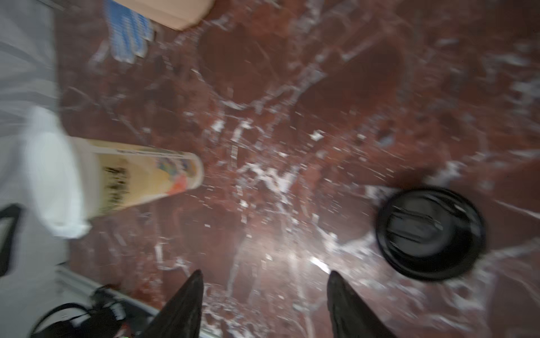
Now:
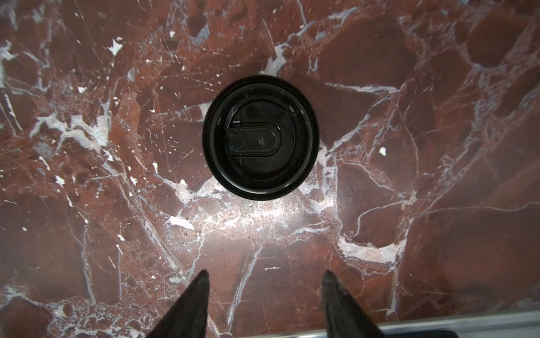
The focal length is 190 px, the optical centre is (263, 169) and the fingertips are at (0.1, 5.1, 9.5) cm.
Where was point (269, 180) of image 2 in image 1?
[414, 262]
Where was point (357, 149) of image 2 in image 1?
[523, 267]
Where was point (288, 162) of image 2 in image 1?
[436, 254]
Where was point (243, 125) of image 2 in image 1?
[405, 213]
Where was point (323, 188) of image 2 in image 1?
[473, 289]
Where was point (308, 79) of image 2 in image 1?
[478, 193]
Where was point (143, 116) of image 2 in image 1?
[319, 181]
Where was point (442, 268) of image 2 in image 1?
out of view
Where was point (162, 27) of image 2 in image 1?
[356, 131]
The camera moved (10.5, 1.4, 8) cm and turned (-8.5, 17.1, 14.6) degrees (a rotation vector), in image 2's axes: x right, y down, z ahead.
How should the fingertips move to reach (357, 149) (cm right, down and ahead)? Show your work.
Same point in image 1: (523, 267)
Lens distortion: small
Without the rotation = (523, 267) rotated by (8.5, -17.1, -14.6) degrees = (408, 172)
Disparity in x = 408 - 357 = 51 px
Pixels from centre = 408 - 263 = 145 px
Depth = (focal length * move right - pixels from centre * move ahead) / disparity = (190 * 10.5 - 145 * 8) / 51 = (1995 - 1160) / 51 = 835 / 51 = 16.4 cm
Right of the camera = (x - centre x) * depth / focal length = (357 - 263) * 16.4 / 190 = 8.1 cm
Down from the camera = (y - centre y) * depth / focal length = (149 - 169) * 16.4 / 190 = -1.7 cm
From the fingertips = (right, down, depth) - fingertips = (8.1, -1.7, 16.4) - (0.1, 5.1, 9.5) = (8.0, -6.8, 6.9) cm
Is that point where the fingertips would close? no
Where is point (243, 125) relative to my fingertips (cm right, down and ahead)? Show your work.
Same point in image 1: (405, 213)
Lens distortion: small
Without the rotation = (405, 213) rotated by (8.5, -17.1, -14.6) degrees = (332, 155)
Disparity in x = 332 - 243 = 89 px
Pixels from centre = 332 - 263 = 69 px
Depth = (focal length * move right - pixels from centre * move ahead) / disparity = (190 * 10.5 - 69 * 8) / 89 = (1995 - 552) / 89 = 1443 / 89 = 16.2 cm
Right of the camera ~ -1.7 cm
Down from the camera ~ -3.5 cm
From the fingertips = (right, down, depth) - fingertips = (-1.7, -3.5, 16.2) - (0.1, 5.1, 9.5) = (-1.8, -8.6, 6.7) cm
Is that point where the fingertips would close? no
